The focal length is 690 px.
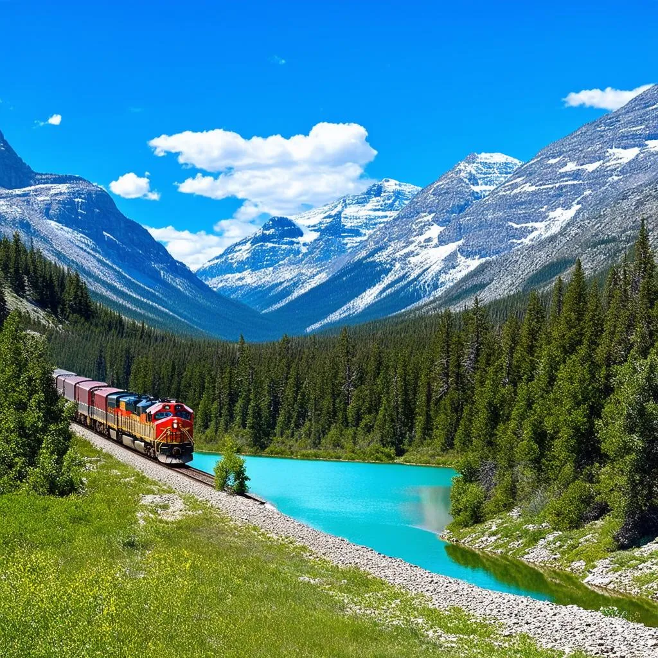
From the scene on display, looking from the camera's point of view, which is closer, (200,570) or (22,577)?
(22,577)

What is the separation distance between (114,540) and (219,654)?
14709 millimetres

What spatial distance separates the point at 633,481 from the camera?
159 ft

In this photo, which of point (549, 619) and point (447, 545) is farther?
point (447, 545)

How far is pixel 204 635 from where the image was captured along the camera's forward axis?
72.3 ft

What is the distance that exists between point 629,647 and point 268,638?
1462cm

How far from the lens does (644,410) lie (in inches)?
1935

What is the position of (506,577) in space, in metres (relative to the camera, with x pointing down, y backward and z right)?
(17.14, -47.78, 12.22)

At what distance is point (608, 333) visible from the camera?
251 feet

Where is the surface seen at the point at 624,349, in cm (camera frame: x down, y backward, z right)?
(223, -7394, 3159)

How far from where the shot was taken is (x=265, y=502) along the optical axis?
61.7 meters

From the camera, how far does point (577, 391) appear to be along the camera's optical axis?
61844 mm

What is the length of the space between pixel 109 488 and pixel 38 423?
663 centimetres

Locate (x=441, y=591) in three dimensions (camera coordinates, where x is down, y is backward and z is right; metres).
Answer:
(13.37, -35.28, 5.75)

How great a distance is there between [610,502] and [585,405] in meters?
13.1

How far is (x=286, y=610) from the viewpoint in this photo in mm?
26125

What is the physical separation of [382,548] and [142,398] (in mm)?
32658

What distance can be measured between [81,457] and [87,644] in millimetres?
37179

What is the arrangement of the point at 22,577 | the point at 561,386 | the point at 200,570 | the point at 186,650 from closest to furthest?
the point at 186,650
the point at 22,577
the point at 200,570
the point at 561,386

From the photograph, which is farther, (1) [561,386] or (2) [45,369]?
(1) [561,386]

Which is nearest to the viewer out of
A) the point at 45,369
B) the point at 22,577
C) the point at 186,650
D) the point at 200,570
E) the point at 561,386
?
the point at 186,650

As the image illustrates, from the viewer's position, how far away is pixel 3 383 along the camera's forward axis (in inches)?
1913

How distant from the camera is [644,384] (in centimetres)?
4947
